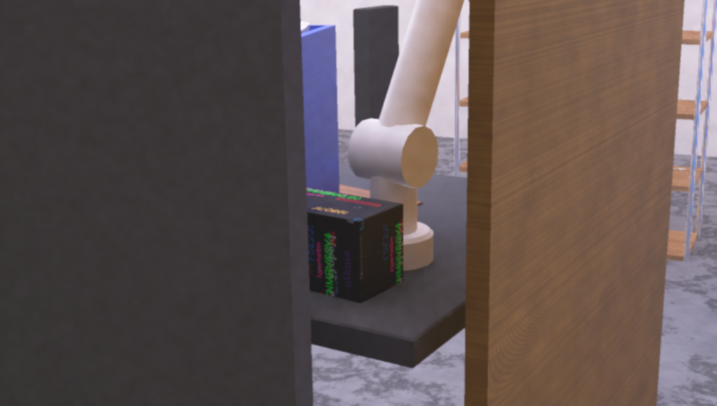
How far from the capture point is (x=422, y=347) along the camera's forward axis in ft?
2.659

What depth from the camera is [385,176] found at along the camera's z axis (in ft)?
3.083

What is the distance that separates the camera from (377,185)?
951mm

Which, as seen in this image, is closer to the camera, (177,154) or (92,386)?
(177,154)

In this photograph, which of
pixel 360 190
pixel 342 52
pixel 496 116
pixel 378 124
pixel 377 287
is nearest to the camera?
pixel 496 116

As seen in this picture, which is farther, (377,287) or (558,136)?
(377,287)

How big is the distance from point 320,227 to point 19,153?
27.9cm

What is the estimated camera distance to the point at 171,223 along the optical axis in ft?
2.154

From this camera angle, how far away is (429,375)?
2214mm

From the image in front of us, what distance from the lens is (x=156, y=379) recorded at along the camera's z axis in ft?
2.300

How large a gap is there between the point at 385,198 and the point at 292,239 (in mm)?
349

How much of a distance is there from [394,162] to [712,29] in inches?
94.46

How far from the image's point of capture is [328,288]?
895 mm

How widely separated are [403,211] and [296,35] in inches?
15.52

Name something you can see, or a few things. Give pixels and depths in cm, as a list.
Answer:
- box (353, 244): 86.5 cm

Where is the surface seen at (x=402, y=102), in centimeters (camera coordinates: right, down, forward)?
(4.4, -9.8, 94.3)

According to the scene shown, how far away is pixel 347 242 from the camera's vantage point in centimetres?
86.9

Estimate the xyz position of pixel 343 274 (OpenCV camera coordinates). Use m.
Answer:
(-0.014, 0.065, 0.880)
